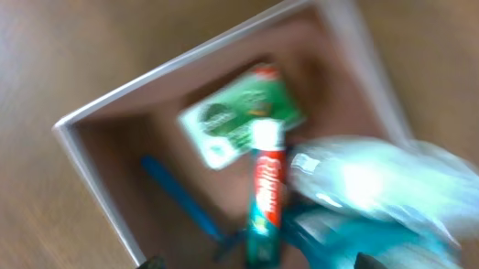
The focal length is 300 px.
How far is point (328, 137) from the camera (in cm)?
28.7
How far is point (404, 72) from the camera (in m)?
0.295
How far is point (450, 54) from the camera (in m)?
0.300
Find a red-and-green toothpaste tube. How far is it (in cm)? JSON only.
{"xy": [263, 242], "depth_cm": 26.5}
